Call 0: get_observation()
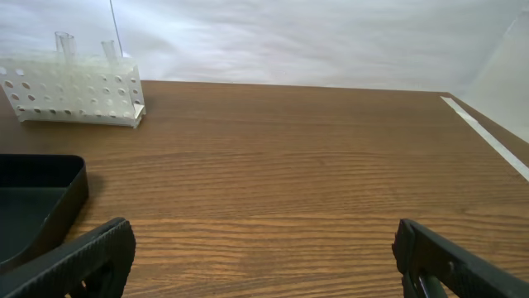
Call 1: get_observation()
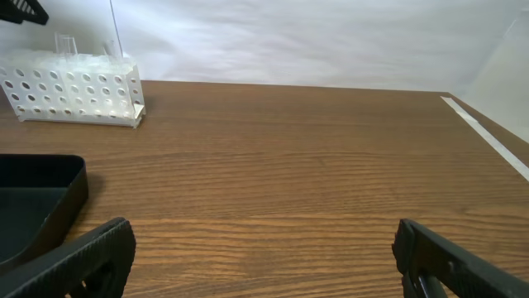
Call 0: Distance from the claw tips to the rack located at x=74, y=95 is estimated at 0.426 m.
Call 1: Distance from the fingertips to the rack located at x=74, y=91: 0.423 m.
